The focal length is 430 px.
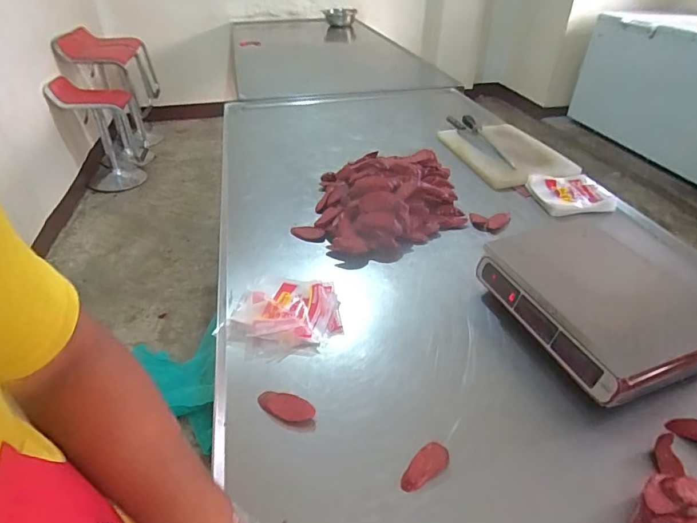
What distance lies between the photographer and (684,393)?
0.68 m

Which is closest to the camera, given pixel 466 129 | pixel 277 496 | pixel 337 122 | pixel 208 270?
pixel 277 496

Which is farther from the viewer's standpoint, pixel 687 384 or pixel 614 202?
pixel 614 202

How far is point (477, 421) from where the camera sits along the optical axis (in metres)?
0.67

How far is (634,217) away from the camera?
111.3 centimetres

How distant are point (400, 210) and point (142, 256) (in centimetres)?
177.3

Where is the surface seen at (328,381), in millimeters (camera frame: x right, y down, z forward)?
(-35, 207, 731)

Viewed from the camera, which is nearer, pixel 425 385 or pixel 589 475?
pixel 589 475

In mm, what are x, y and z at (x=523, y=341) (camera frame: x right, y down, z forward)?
(316, 146, 770)

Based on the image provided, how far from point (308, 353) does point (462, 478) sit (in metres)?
0.32

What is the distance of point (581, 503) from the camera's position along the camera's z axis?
0.57 m

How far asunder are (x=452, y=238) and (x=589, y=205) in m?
0.41

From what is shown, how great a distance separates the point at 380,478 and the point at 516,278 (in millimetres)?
434

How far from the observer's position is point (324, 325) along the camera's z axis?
821mm

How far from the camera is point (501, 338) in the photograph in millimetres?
789

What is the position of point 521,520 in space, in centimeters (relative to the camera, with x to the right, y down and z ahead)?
(22.7, 34.2, 56.1)

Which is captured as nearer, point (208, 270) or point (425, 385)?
point (425, 385)

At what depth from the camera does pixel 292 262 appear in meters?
1.00

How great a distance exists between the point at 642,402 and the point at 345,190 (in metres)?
0.79

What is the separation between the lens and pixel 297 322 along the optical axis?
80.2cm

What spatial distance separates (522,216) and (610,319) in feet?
1.83

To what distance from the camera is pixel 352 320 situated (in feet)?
2.77

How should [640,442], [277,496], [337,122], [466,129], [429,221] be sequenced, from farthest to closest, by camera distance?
[337,122] → [466,129] → [429,221] → [640,442] → [277,496]
